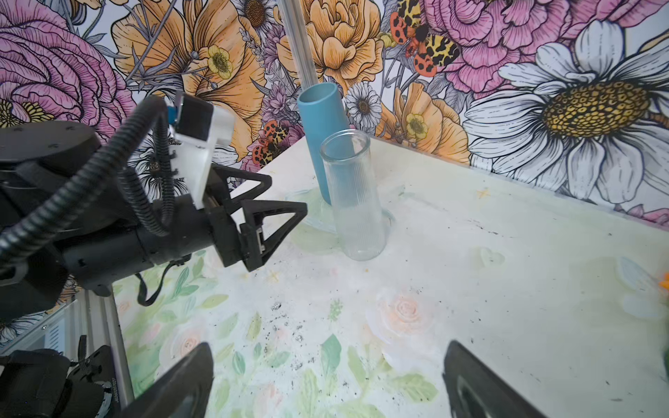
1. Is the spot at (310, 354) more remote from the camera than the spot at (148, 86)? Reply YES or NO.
NO.
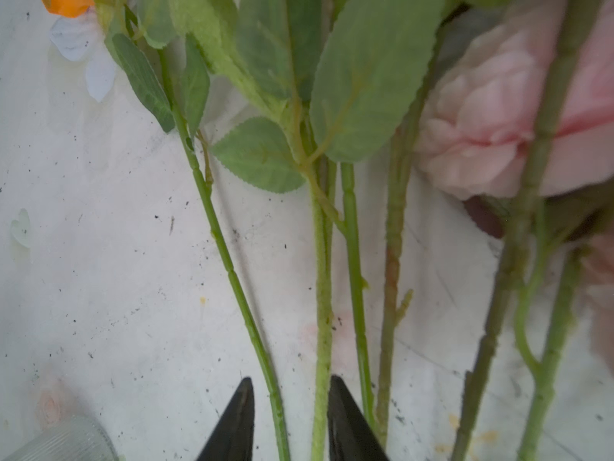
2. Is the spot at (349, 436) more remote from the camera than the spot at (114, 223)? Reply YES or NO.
NO.
